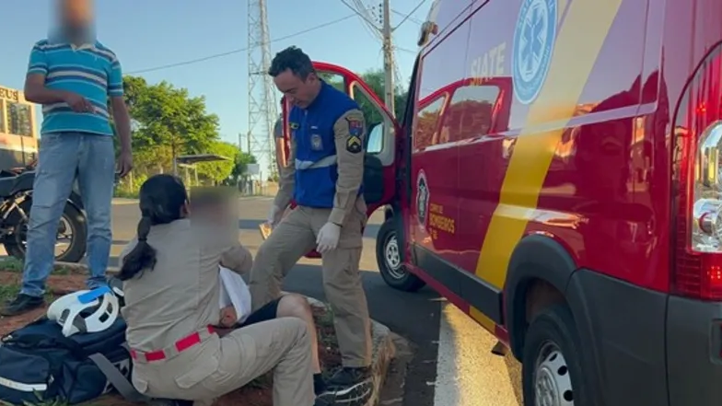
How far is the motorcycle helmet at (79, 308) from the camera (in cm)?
287.5
